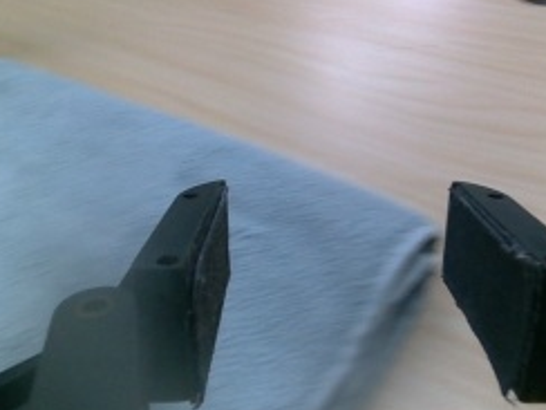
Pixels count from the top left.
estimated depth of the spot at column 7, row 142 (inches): 12.9
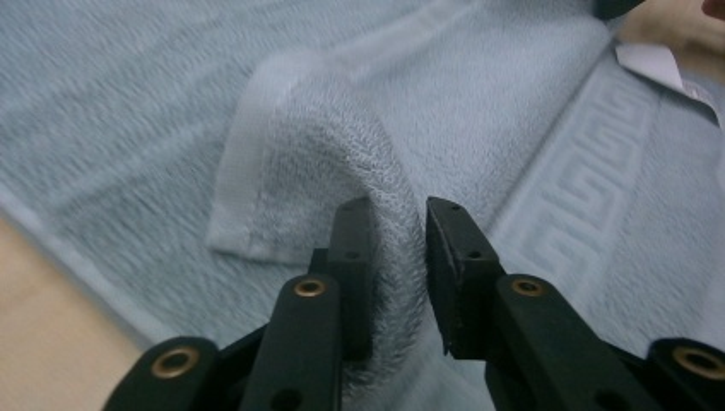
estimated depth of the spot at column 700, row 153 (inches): 8.7
